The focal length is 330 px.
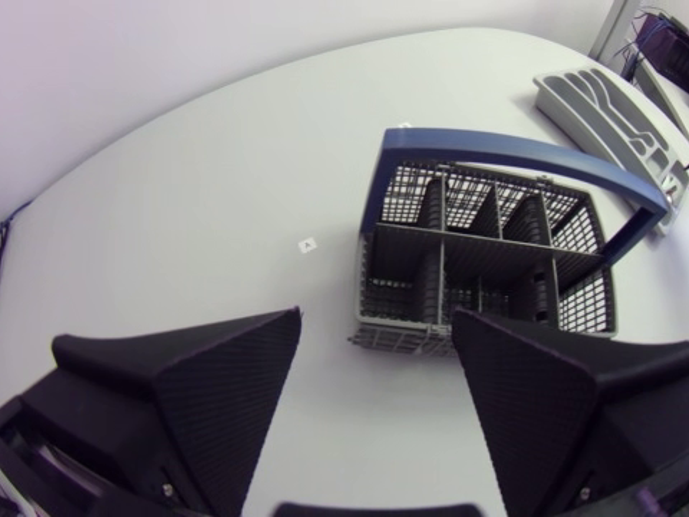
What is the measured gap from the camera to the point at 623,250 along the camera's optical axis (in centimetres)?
19.8

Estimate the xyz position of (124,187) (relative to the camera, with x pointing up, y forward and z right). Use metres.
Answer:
(0.102, 0.416, -0.348)

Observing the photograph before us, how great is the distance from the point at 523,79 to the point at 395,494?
2.367 feet

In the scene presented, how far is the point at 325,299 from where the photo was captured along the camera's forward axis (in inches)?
13.41

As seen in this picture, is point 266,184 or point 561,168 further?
point 266,184

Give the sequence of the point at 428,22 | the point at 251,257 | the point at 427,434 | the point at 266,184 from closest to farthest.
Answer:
the point at 427,434 → the point at 251,257 → the point at 266,184 → the point at 428,22

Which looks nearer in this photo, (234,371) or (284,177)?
(234,371)

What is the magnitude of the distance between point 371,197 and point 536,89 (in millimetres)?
555

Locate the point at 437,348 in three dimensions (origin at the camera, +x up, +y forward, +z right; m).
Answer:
(-0.080, 0.269, 0.079)

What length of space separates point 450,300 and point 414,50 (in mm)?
515

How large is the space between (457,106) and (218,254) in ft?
1.393

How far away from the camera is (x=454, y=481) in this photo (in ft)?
0.831

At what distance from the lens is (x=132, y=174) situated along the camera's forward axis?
1.401 ft

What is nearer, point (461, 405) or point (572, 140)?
point (461, 405)

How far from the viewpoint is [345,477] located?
262 millimetres

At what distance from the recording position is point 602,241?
231mm

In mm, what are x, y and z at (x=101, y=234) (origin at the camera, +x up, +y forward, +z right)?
(26, 382, -362)

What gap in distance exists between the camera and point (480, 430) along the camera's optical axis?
27.4 cm

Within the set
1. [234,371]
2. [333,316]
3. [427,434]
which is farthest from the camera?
[333,316]

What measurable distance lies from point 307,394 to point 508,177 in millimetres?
279

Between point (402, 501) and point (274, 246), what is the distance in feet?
1.007

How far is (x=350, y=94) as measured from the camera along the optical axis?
483mm

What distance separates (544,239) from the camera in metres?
0.250
